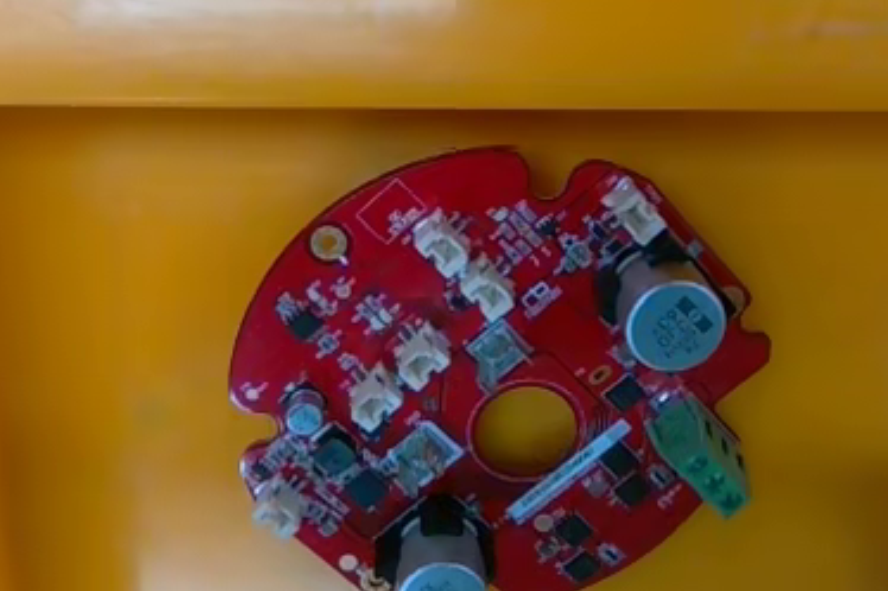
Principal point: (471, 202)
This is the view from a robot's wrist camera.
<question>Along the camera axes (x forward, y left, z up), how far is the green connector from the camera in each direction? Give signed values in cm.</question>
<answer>[15.7, -3.9, -4.2]</answer>
